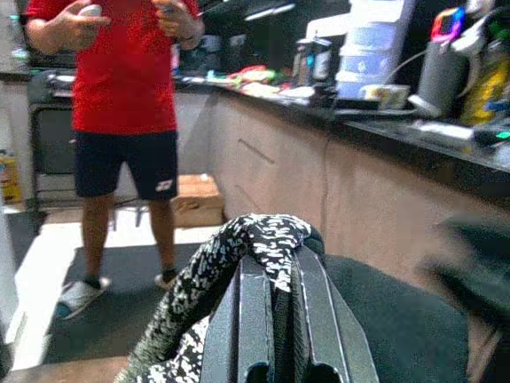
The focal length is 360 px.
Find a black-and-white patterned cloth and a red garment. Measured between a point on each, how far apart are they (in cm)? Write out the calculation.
Black-and-white patterned cloth: at (160, 375), depth ≈ 8.1 cm
Red garment: at (134, 76), depth ≈ 105.2 cm
Offset in the image plane ≈ 50.2 cm
Depth offset = 105.2 − 8.1 = 97.1 cm
Total distance = √(offset in the image plane² + depth offset²) = √(50.2² + 97.1²) = 109.3 cm
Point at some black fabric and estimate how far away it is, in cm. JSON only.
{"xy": [416, 334], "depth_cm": 10.1}
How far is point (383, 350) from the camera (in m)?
0.100
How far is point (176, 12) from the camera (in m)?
0.931
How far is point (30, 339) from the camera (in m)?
1.124
